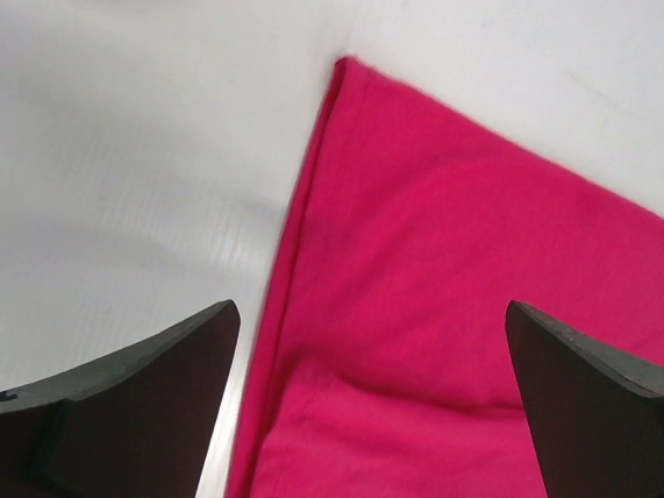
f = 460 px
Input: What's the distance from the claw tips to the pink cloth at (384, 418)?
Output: The fingertips are 4.6 in from the pink cloth at (384, 418).
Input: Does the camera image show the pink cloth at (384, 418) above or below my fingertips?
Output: The pink cloth at (384, 418) appears below the fingertips in the camera image.
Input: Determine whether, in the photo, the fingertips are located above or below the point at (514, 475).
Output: The fingertips appear above the point at (514, 475) in the photo.
